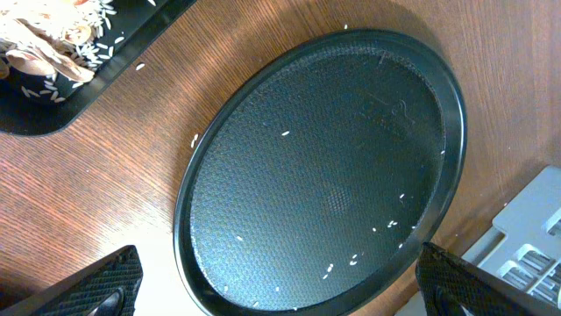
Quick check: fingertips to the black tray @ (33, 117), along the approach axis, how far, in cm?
Close to 9.1 cm.
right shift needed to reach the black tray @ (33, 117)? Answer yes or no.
no
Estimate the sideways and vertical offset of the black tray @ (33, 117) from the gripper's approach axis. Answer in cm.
Move the gripper 14.8 cm to the left and 2.0 cm up.
